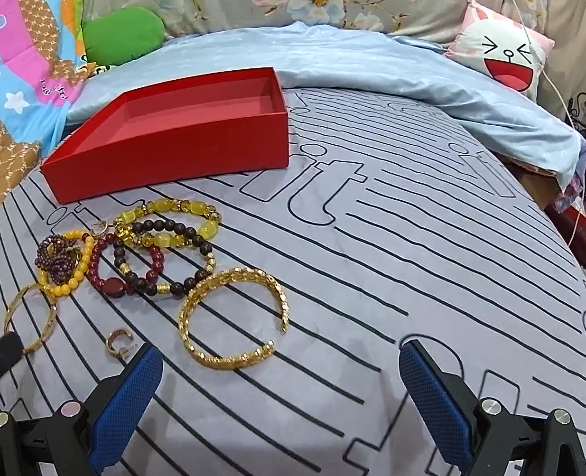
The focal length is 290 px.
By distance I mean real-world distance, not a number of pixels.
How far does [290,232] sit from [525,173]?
1.868 ft

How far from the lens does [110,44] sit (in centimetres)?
72.1

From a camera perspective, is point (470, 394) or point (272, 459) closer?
point (470, 394)

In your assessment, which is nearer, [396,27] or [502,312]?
[502,312]

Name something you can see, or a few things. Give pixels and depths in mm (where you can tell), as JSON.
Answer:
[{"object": "braided gold cuff", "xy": [232, 318], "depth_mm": 149}, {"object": "small gold earring", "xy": [118, 341], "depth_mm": 136}, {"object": "thin gold bangle", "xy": [31, 318]}, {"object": "empty red box", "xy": [185, 144], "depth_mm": 219}, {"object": "light blue quilt", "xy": [422, 73], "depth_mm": 493}]

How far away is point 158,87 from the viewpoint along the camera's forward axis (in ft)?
1.242

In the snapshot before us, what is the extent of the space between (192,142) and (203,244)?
0.094 metres

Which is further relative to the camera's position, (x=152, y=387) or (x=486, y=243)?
(x=486, y=243)

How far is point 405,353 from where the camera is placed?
0.108 m

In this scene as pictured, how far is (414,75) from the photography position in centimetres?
46.5

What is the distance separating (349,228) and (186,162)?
14.3 cm

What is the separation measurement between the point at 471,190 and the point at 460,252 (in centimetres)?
9.1

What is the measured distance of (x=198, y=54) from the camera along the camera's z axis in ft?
2.040

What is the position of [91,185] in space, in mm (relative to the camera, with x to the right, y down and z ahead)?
(-188, -54, 228)

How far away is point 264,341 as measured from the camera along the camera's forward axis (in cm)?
14.0

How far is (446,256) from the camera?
6.98 inches

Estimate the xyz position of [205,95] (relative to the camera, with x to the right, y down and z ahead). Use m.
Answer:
(-0.130, -0.221, 0.400)

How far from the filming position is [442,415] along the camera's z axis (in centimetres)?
6.9
